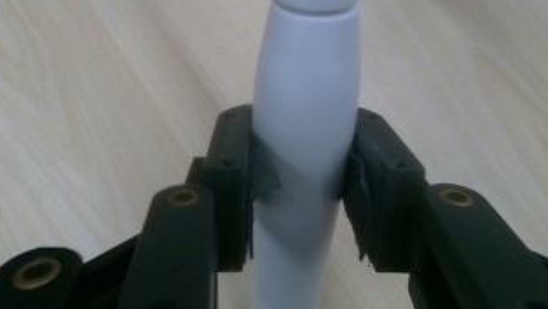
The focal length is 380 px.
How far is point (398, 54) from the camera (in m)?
0.195
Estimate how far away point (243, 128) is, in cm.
9.0
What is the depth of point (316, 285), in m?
0.114
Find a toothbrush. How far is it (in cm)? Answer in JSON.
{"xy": [306, 88], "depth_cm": 7.7}
